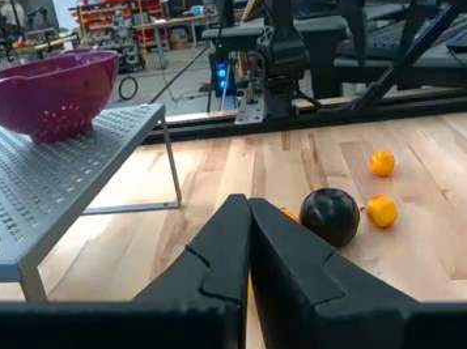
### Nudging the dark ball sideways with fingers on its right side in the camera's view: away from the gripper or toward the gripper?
toward the gripper

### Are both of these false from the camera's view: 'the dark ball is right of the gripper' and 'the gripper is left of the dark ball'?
no

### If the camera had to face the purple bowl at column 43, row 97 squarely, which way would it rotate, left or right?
left

